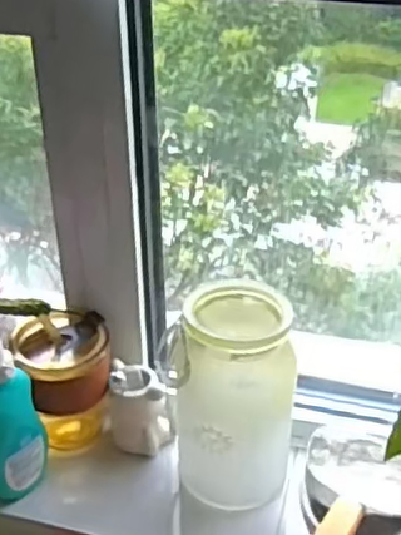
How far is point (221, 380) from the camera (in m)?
0.62
